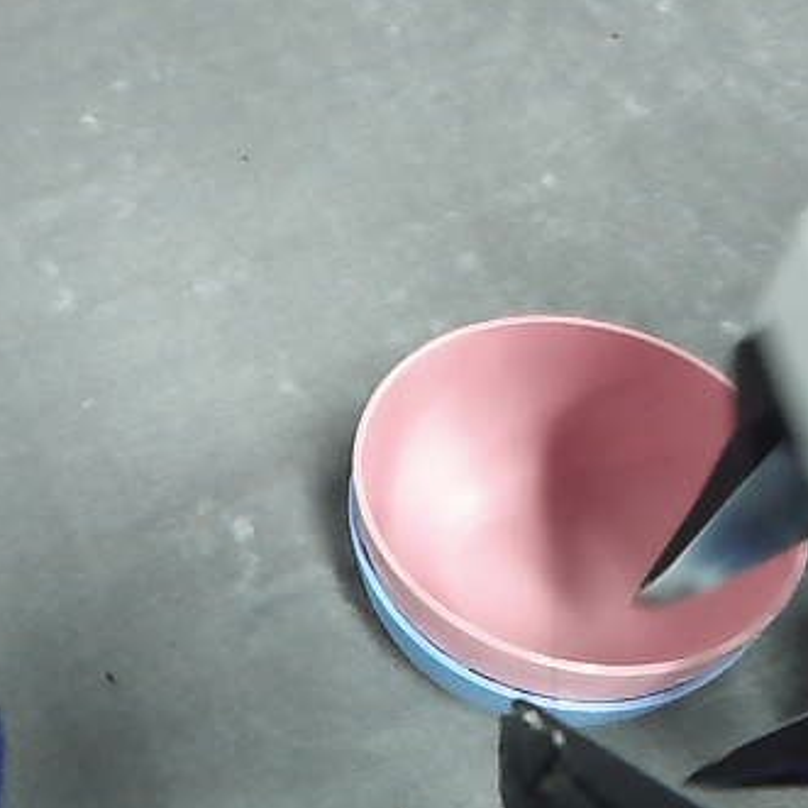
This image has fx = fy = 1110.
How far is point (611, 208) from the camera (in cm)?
56.2
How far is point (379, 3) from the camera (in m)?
0.655
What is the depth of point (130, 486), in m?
0.486
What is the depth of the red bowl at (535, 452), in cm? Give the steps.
Actual size ≈ 15.3 cm
Edges: (481, 326), (656, 692)
Size in pixels = √((656 - 481)² + (692 - 326)²) = 406 px
Distance from the camera = focal length · actual size / size in pixels = 1110 · 15.3 / 406 = 41.8 cm
